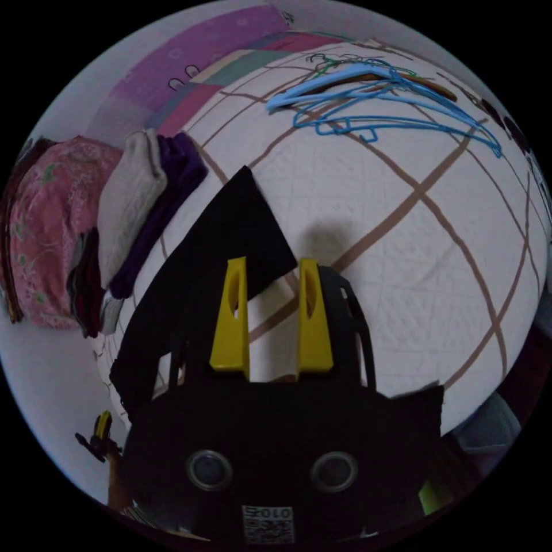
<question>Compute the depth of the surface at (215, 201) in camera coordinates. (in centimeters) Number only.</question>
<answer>21.3</answer>
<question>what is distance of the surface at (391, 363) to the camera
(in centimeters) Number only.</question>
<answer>12.5</answer>
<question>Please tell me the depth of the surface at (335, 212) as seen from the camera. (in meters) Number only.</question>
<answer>0.156</answer>
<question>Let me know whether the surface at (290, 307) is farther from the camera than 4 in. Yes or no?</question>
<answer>Yes</answer>
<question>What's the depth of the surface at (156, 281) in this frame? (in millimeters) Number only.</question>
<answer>250</answer>
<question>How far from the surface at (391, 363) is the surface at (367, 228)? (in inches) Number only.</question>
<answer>5.4</answer>
